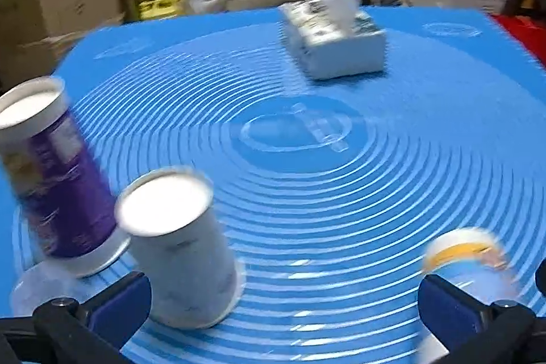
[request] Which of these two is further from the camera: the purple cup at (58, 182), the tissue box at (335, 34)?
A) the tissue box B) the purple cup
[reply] A
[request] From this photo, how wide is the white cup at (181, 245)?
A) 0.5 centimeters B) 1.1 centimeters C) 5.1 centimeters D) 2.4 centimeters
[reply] C
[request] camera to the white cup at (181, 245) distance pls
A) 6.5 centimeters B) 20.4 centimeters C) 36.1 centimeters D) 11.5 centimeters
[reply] B
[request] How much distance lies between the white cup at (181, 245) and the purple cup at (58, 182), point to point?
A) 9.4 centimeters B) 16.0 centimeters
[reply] A
